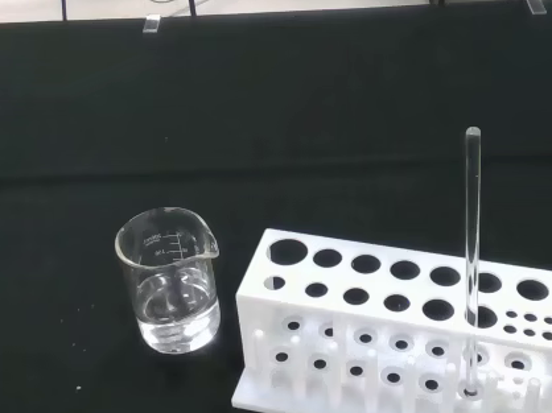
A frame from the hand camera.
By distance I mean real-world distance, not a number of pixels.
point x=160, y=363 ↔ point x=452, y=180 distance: 33.3 centimeters
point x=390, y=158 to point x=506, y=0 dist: 37.8 centimeters
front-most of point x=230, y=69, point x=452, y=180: Point x=452, y=180
